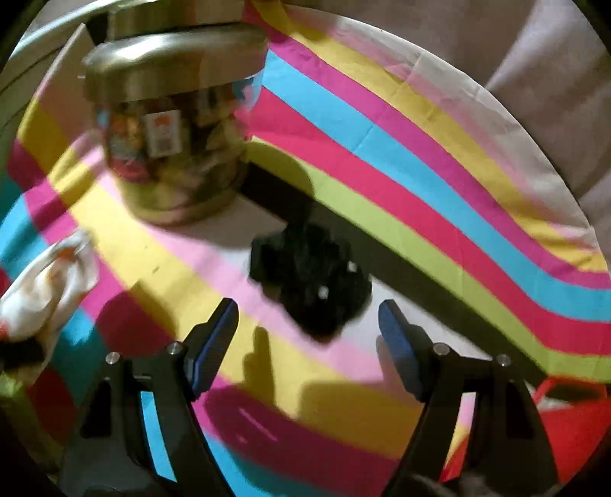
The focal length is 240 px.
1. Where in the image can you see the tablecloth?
(420, 180)
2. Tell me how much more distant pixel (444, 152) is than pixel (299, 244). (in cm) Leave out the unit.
14.2
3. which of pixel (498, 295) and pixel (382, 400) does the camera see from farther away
pixel (498, 295)
